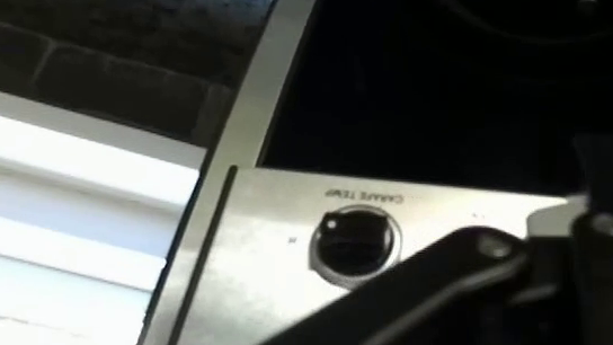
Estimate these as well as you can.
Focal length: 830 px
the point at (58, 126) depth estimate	19.8 in
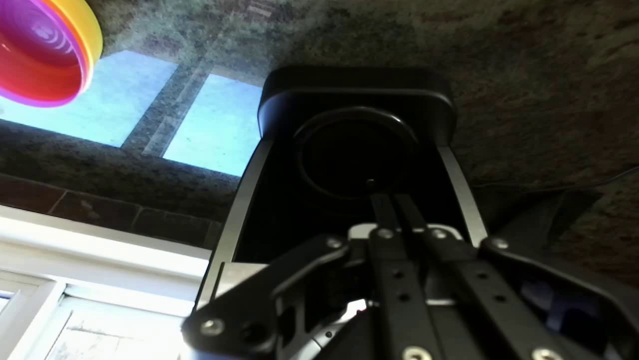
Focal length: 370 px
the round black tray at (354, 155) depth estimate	15.4 in
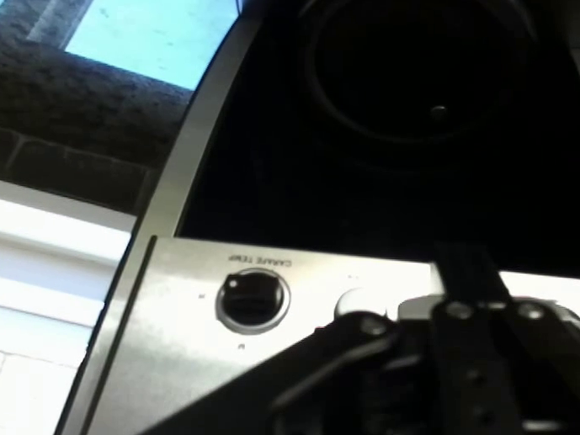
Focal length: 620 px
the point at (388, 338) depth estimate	4.6 in
